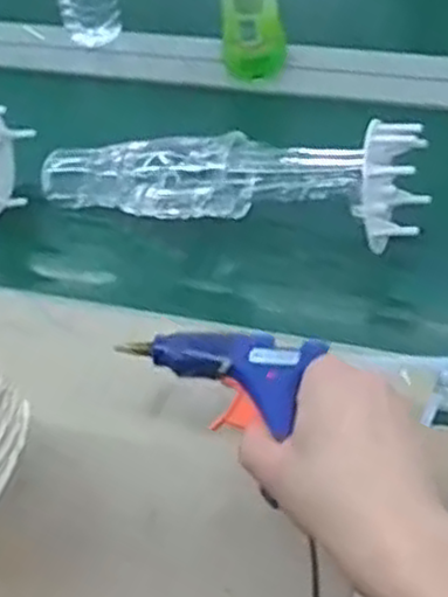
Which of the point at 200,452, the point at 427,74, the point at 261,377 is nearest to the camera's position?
the point at 261,377

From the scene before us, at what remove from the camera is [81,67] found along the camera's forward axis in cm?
96.9

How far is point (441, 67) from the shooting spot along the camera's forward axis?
84.3 centimetres

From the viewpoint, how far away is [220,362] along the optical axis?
20.03 inches

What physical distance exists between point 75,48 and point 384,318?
0.481m

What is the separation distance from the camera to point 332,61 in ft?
2.843

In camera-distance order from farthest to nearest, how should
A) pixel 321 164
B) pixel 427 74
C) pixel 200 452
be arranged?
pixel 427 74 > pixel 321 164 > pixel 200 452

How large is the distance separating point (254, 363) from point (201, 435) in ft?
0.296

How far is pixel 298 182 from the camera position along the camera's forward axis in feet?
2.225

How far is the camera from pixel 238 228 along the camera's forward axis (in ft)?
2.576

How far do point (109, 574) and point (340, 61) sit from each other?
563mm

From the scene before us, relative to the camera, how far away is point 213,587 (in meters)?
0.528

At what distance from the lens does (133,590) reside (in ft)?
1.778

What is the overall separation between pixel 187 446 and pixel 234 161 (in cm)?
24.1

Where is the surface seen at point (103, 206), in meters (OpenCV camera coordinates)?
(-0.108, -0.085, 0.765)

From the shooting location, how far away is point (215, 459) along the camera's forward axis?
0.565 meters

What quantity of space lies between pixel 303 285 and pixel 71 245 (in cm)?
22.0

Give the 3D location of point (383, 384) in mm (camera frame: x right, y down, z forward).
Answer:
(84, 45, 440)

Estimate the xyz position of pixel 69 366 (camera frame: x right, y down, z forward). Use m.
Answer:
(-0.112, 0.048, 0.625)

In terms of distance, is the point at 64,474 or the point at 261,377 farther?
the point at 64,474

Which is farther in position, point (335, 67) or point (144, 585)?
point (335, 67)

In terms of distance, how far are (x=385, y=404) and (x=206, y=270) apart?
39.6 cm

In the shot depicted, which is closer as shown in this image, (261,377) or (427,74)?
(261,377)
